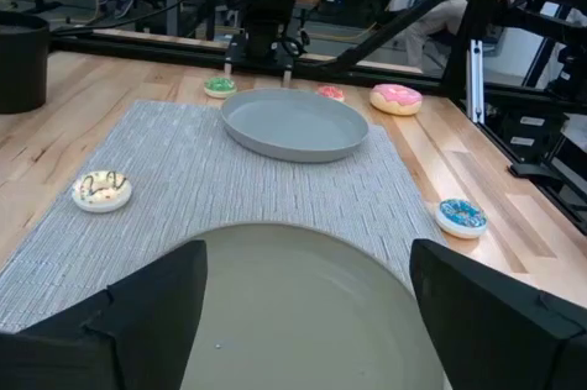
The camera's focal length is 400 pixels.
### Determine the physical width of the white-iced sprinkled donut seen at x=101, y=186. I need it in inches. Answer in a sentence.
Side to side, the width of the white-iced sprinkled donut seen at x=101, y=186 is about 1.9 in.

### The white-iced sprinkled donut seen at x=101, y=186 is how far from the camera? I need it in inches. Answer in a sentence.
In this image, the depth of the white-iced sprinkled donut seen at x=101, y=186 is roughly 13.9 in.

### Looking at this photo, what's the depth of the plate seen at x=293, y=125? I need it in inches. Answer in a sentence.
The estimated depth of the plate seen at x=293, y=125 from the camera is 21.8 in.

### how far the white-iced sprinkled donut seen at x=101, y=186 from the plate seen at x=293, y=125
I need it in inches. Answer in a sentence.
Measured point to point, the white-iced sprinkled donut seen at x=101, y=186 and the plate seen at x=293, y=125 are 11.1 in apart.

